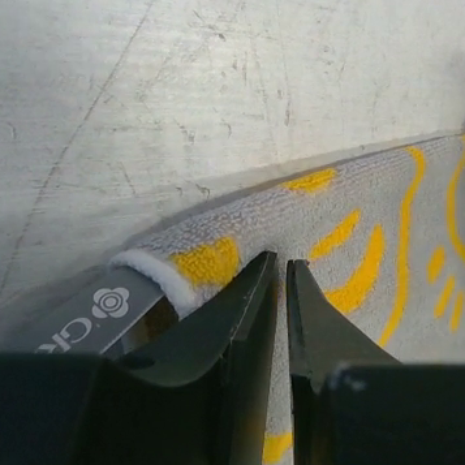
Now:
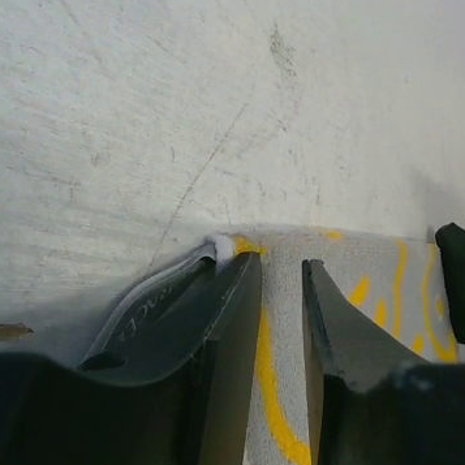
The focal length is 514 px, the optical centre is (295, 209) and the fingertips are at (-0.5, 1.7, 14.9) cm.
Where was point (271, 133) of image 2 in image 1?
[197, 49]
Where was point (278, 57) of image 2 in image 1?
out of view
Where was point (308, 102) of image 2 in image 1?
out of view
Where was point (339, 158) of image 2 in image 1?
[324, 50]
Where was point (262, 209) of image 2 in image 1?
[189, 159]
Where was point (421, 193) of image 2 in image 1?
[464, 63]
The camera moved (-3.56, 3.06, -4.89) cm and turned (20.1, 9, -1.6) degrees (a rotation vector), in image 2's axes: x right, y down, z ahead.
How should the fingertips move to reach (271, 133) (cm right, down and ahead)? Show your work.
Same point in image 1: (197, 49)
Lens distortion: small
Corrected for the turn = (197, 49) rotated by (-20.1, -9, 1.6) degrees = (118, 228)
Disparity in x = 118 - 271 = -153 px
Pixels from centre = 118 - 295 = -177 px
Depth = (focal length * move right - pixels from centre * move ahead) / disparity = (514 * (-3.56) - (-177) * (-4.89)) / (-153) = (-1829.84 - 865.53) / (-153) = -2695.37 / (-153) = 17.6 cm
Right of the camera = (x - centre x) * depth / focal length = (271 - 295) * 17.6 / 514 = -0.8 cm
Down from the camera = (y - centre y) * depth / focal length = (133 - 209) * 17.6 / 514 = -2.6 cm
Offset = (right, down, depth) - fingertips = (-0.8, -2.6, 17.6) - (-0.5, 1.7, 14.9) = (-0.3, -4.3, 2.7) cm
Between the fingers? no
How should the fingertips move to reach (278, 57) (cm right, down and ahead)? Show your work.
Same point in image 1: out of view, so can't triangulate
Estimated depth ≈ 18.3 cm
Right of the camera = (x - centre x) * depth / focal length = (278 - 295) * 18.3 / 514 = -0.6 cm
Down from the camera = (y - centre y) * depth / focal length = (57 - 209) * 18.3 / 514 = -5.4 cm
Offset = (right, down, depth) - fingertips = (-0.6, -5.4, 18.3) - (-0.5, 1.7, 14.9) = (-0.1, -7.1, 3.4) cm
Between the fingers? no
